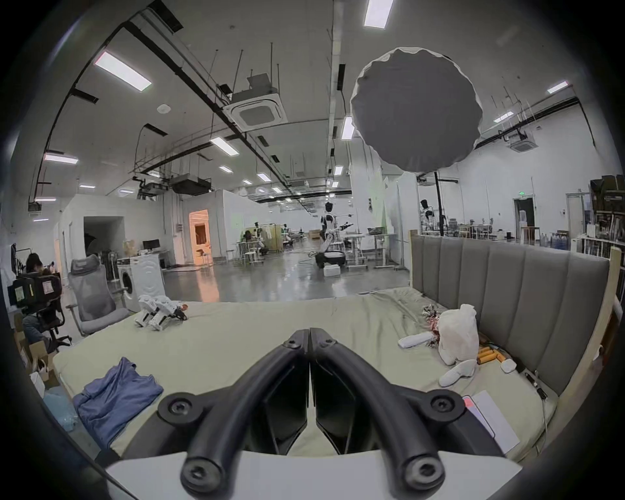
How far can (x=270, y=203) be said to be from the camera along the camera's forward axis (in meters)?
7.631

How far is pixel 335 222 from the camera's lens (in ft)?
14.140

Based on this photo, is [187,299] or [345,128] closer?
[187,299]

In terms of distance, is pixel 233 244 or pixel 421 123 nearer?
pixel 421 123

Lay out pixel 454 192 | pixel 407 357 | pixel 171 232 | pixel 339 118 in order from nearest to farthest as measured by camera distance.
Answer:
pixel 407 357, pixel 339 118, pixel 171 232, pixel 454 192

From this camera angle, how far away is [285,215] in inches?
297.66

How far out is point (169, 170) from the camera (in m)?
5.640

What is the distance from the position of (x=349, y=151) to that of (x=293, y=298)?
18.357 feet

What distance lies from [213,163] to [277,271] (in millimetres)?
6345

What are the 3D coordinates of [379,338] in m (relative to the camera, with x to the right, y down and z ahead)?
(0.256, 0.341, 0.636)

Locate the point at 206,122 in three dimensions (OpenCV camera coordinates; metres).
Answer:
(-3.571, -4.312, 4.587)

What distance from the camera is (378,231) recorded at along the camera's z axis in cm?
374.1

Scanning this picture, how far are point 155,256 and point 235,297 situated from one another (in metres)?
1.494

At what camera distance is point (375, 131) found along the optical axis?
0.977 metres

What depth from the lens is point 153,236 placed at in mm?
5664

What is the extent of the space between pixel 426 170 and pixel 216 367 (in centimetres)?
153.8

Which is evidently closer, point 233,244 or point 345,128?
point 345,128

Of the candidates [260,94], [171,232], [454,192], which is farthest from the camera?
[454,192]

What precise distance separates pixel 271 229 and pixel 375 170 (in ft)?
14.986

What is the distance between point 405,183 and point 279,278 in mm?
3062

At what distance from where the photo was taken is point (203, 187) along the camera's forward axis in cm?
636.9

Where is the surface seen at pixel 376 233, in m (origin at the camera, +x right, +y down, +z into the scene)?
(1.341, -0.352, 3.768)

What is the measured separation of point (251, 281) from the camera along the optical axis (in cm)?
382.6
